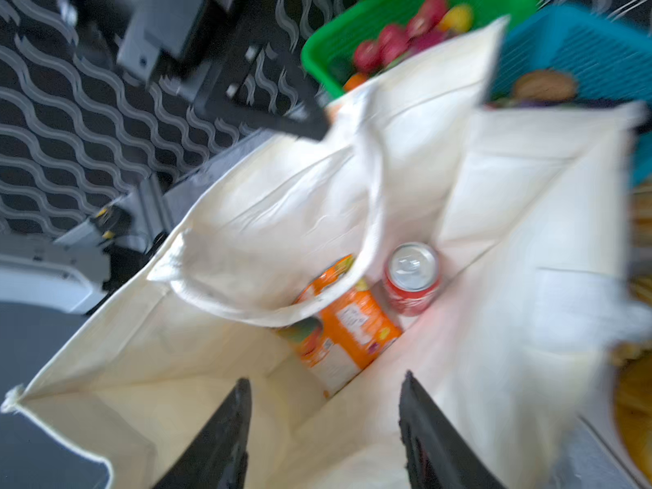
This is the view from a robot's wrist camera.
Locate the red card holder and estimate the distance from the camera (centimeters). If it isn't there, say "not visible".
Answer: not visible
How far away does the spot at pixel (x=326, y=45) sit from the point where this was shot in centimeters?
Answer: 53.7
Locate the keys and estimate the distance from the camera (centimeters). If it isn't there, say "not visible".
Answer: not visible
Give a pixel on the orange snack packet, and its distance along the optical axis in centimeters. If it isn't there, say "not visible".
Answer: (x=346, y=334), 34.4 centimeters
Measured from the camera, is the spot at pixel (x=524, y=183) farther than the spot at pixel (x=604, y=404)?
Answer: no
